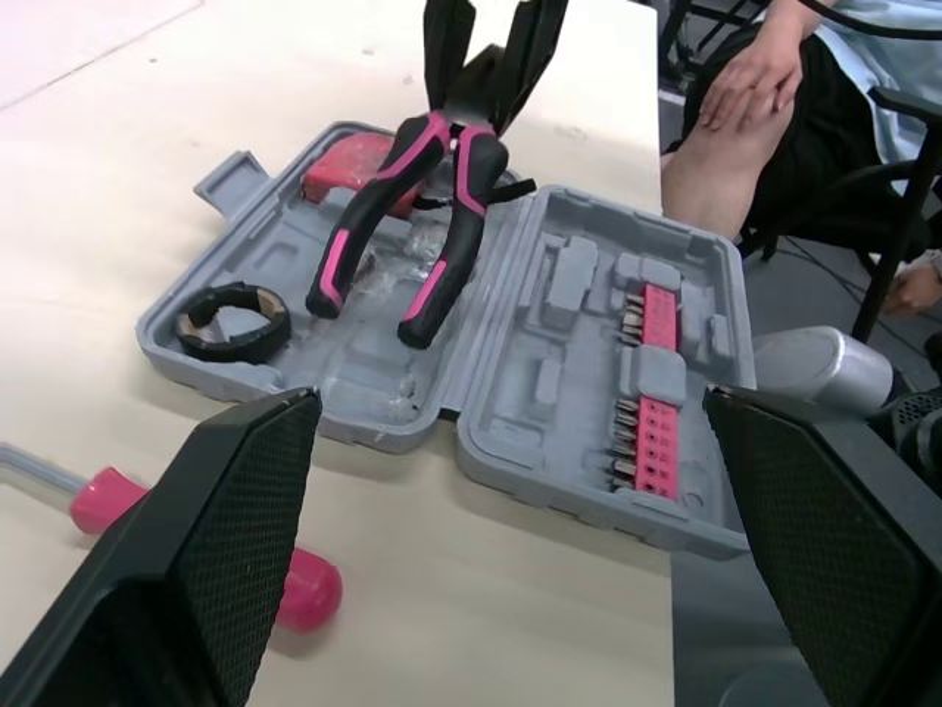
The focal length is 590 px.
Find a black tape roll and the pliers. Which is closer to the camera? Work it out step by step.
Black tape roll: at (253, 346), depth ≈ 22.4 cm
Pliers: at (476, 99), depth ≈ 24.7 cm
Comparison: 22.4 < 24.7
Answer: black tape roll
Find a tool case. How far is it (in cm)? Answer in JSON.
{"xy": [527, 361], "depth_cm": 24.8}
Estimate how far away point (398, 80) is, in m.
0.439
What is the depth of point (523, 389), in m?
0.237
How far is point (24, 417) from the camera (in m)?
0.211
